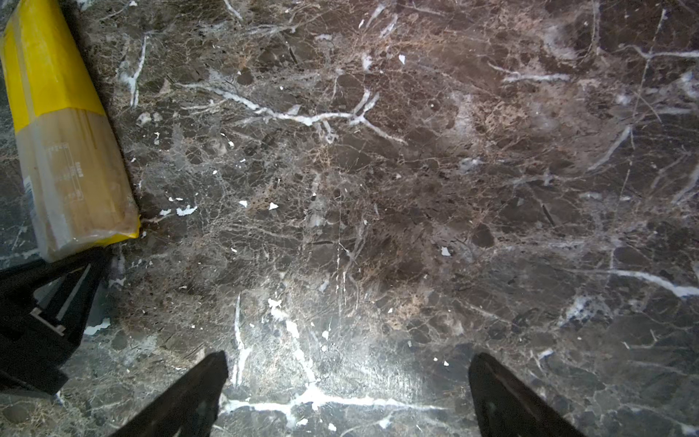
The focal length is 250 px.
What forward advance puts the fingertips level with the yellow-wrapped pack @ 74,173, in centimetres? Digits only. 15.3
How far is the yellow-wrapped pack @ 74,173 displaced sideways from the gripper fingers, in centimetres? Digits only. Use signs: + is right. -23.7
